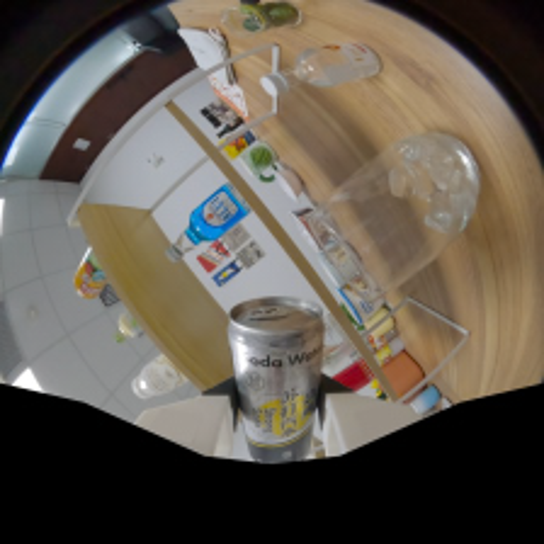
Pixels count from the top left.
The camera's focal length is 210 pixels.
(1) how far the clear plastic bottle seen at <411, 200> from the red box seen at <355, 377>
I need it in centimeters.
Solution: 23.2 cm
